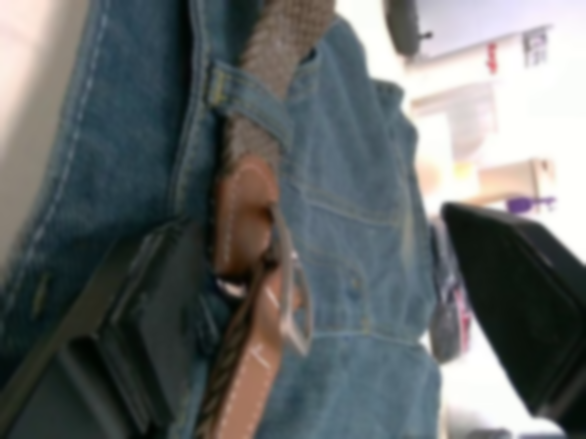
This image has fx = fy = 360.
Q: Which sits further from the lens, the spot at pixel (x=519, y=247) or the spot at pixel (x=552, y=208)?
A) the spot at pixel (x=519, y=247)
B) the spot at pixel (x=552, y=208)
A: B
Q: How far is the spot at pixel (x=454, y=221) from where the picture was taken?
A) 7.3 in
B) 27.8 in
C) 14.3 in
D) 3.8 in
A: D
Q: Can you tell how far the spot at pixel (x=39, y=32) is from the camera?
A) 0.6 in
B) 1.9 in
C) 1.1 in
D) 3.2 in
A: D
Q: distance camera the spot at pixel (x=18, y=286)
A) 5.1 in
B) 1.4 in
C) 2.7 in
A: C
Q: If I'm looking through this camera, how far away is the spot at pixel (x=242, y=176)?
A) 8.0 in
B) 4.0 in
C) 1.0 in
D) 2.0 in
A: B
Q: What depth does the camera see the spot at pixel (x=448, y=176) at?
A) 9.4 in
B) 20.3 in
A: B
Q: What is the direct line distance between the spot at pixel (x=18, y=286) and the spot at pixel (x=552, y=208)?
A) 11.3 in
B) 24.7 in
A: B
